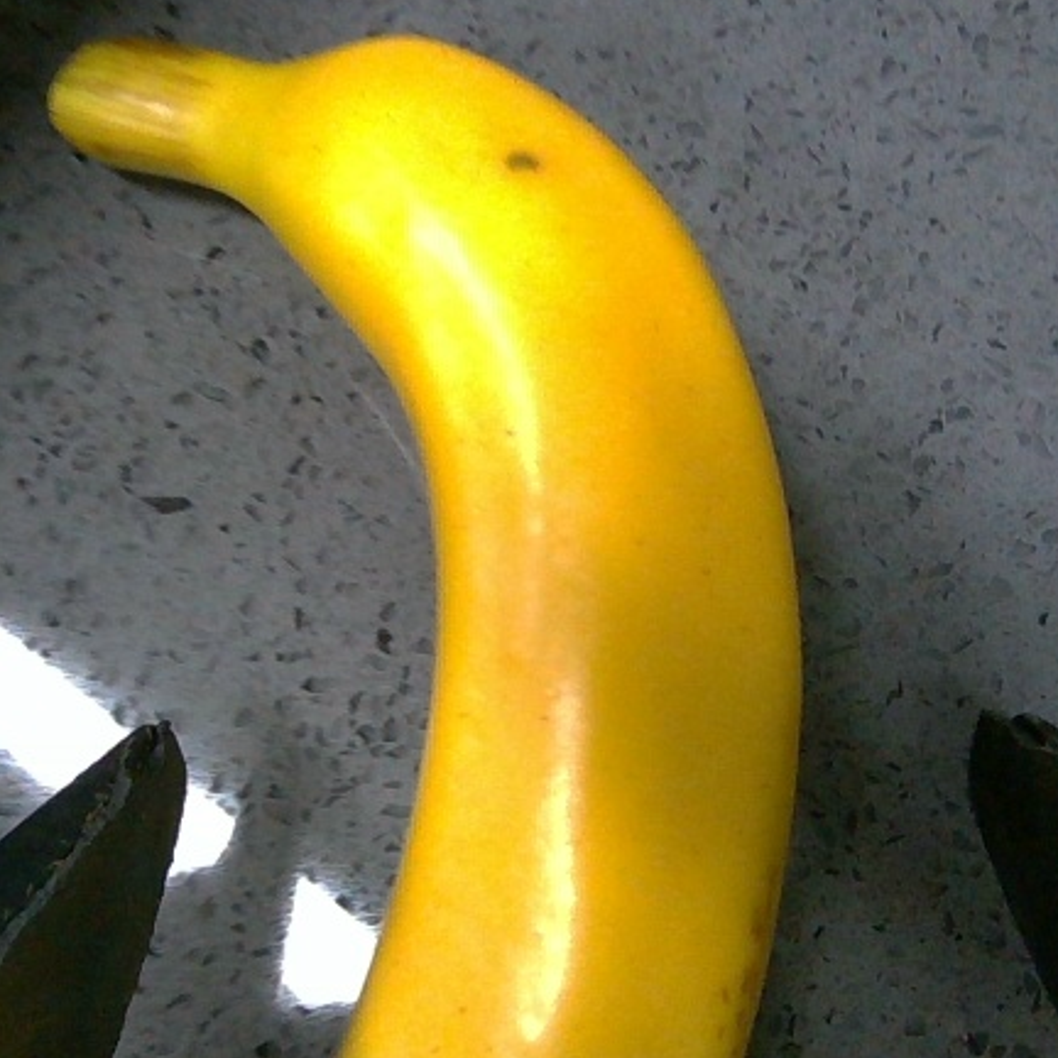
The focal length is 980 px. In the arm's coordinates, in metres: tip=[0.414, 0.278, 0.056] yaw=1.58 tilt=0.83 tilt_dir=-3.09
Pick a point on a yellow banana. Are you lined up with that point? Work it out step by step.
Yellow banana: pixel (542, 540)
Where the gripper would land if lowered straight down: (545, 745)
Offset right in the picture ≈ -0.001 m
Offset up in the picture ≈ 0.018 m
Picture right, in the arm's axes = (cos(yaw), sin(yaw)) = (cos(1.58), sin(1.58)) = (-0.009, 1.000)
Picture up, in the arm's axes = (-sin(yaw), cos(yaw)) = (-1.000, -0.009)
Move = offset right · picture right + offset up · picture up = -0.001 · (-0.009, 1.000) + 0.018 · (-1.000, -0.009) = (-0.018, -0.001) m
New position = tip + move = (0.414, 0.278) + (-0.018, -0.001) = (0.396, 0.277) m
Distance to move = √((-0.018)² + (-0.001)²) = 0.018 m
Lined up (within 0.02 m)? 0.018 < 0.02, so yes
